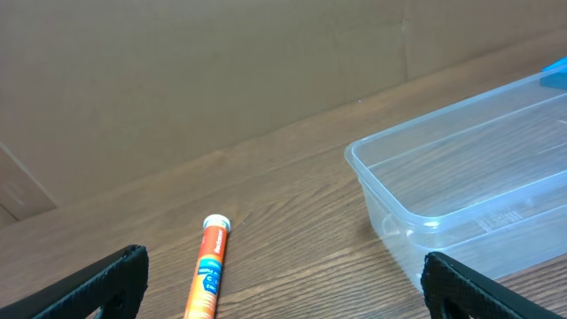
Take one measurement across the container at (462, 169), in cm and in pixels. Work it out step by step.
Real span ≈ 15.6 cm
Edges: (453, 105), (515, 271)
Apparent span = √((515 − 453)² + (271 − 105)²) = 177 px
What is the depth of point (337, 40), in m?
0.569
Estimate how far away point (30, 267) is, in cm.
45.0
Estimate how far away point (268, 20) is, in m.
0.529
